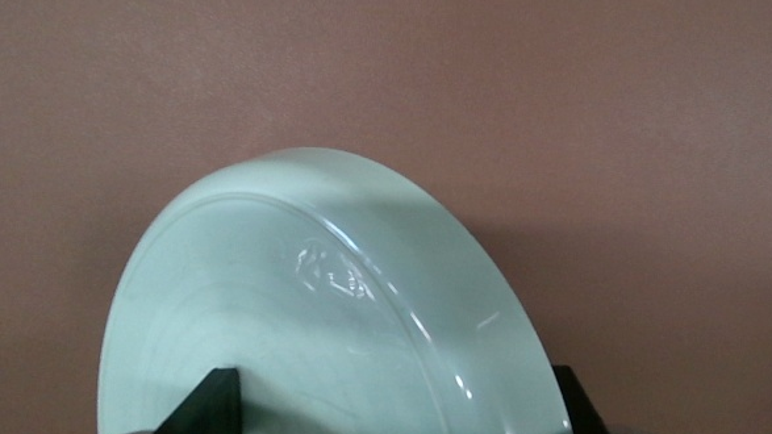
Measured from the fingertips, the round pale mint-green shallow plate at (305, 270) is 0.063 metres away.
